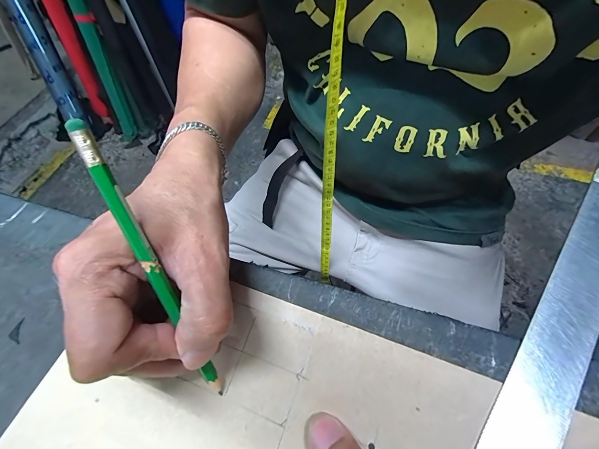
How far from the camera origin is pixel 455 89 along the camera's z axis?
25.0 centimetres

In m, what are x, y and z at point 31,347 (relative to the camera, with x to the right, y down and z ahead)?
(-0.175, 0.081, 0.179)

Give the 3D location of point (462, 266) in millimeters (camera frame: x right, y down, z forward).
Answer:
(229, 60, 385)

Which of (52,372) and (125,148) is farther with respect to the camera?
(125,148)

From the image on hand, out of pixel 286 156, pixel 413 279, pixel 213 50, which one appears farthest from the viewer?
pixel 286 156

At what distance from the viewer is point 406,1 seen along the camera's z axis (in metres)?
0.198

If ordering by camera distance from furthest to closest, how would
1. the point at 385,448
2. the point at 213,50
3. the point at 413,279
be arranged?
the point at 413,279
the point at 213,50
the point at 385,448

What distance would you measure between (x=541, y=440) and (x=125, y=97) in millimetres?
2001

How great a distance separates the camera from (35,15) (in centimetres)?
145.5

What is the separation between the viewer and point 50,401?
161 millimetres

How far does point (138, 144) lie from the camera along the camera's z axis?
63.56 inches

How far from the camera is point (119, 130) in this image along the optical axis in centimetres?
162.9

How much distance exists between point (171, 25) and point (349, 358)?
1.988 metres

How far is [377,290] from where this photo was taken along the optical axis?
0.395 meters

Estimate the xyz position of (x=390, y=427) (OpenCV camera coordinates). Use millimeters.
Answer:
(47, 106, 142)

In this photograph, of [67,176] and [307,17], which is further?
[67,176]

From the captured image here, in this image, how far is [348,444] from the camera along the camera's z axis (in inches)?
5.11

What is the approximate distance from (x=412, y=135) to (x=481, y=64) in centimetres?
7.7

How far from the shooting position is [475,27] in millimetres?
198

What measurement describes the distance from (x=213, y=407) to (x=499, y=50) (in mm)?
302

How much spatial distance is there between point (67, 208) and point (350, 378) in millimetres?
1771

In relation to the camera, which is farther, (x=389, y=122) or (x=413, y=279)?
(x=413, y=279)

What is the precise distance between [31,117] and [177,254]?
6.810ft
